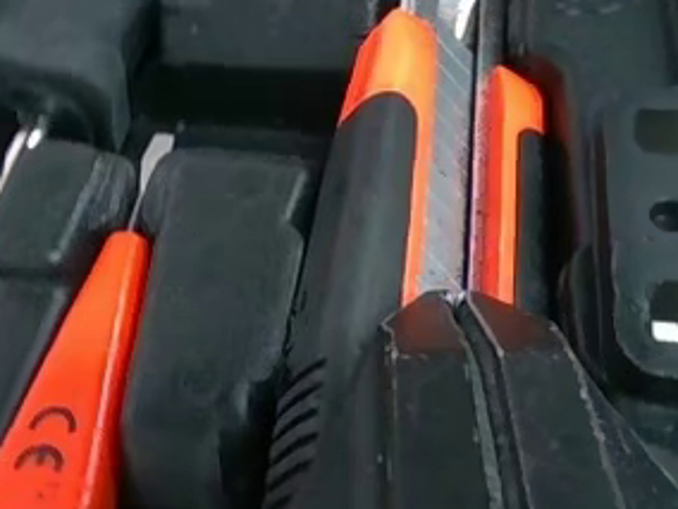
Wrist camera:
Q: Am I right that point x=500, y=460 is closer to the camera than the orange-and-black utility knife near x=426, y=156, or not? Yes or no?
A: yes
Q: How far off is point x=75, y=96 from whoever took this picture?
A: 135 mm
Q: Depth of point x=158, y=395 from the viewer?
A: 103 mm
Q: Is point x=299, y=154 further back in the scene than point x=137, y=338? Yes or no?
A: yes
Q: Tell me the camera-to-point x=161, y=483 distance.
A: 100 mm
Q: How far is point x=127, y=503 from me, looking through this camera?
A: 101 mm
